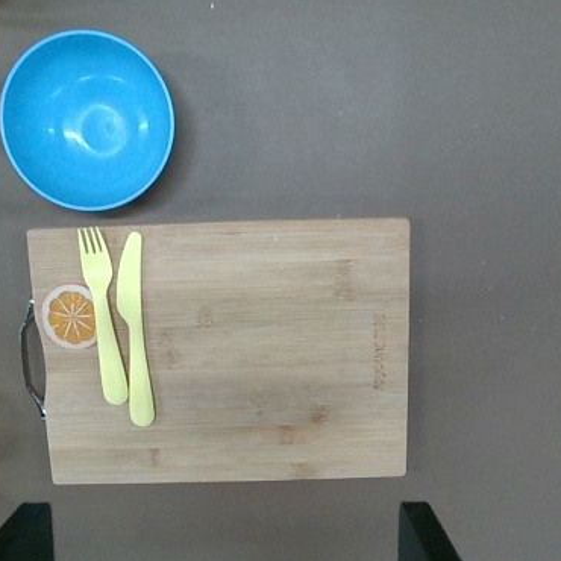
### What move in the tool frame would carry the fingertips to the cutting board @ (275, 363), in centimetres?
right 2.0 centimetres; down 3.2 centimetres; forward 35.8 centimetres

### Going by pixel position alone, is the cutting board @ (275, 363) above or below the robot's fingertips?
above

